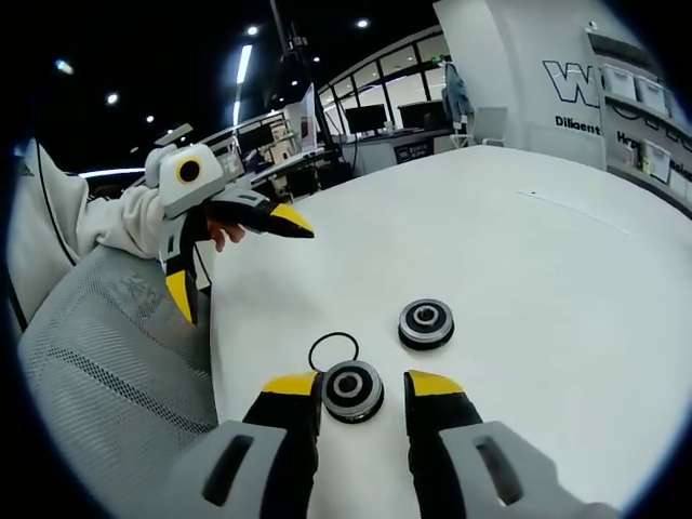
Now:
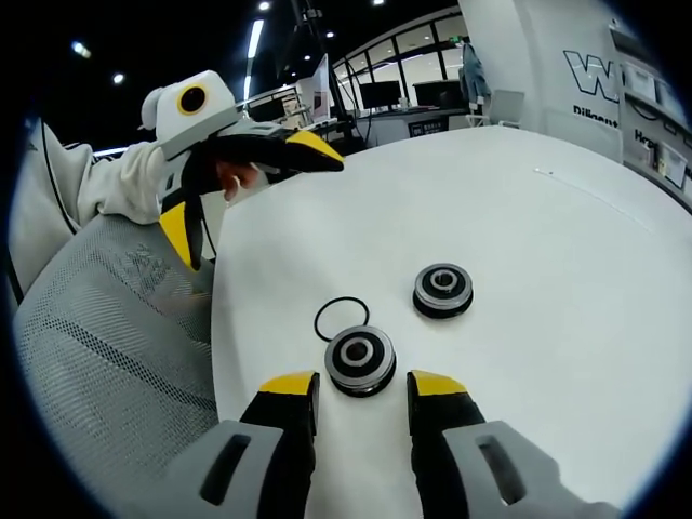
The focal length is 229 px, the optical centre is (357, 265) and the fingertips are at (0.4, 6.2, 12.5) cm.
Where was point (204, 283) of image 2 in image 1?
[201, 316]
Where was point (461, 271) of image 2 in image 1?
[442, 306]
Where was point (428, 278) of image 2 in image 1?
[411, 314]
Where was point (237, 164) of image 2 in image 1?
[226, 224]
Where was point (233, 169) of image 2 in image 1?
[222, 225]
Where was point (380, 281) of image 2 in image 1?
[368, 316]
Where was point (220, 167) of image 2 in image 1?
[210, 222]
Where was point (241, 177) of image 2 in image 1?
[230, 234]
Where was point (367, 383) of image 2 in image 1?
[358, 411]
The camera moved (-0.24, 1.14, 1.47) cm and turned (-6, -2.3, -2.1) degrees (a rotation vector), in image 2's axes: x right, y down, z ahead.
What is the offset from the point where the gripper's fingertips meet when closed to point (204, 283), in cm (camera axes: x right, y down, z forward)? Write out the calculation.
In image 1: (201, 316)
Lens distortion: too large to triangulate
Depth ≈ 25.8 cm
Right of the camera ≈ -20.4 cm
Down from the camera ≈ 2.4 cm
From the fingertips = (right, down, depth) - fingertips = (-20.4, 2.4, 25.8) - (0.4, 6.2, 12.5) = (-20.8, -3.8, 13.3) cm
If I closed now, would that point be between the fingertips? no
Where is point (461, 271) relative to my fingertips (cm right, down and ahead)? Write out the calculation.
In image 1: (442, 306)
Lens distortion: too large to triangulate
Depth ≈ 15.1 cm
Right of the camera ≈ 7.4 cm
Down from the camera ≈ 0.4 cm
From the fingertips = (right, down, depth) - fingertips = (7.4, 0.4, 15.1) - (0.4, 6.2, 12.5) = (7.0, -5.8, 2.6) cm
If I closed now, would that point be between the fingertips? no
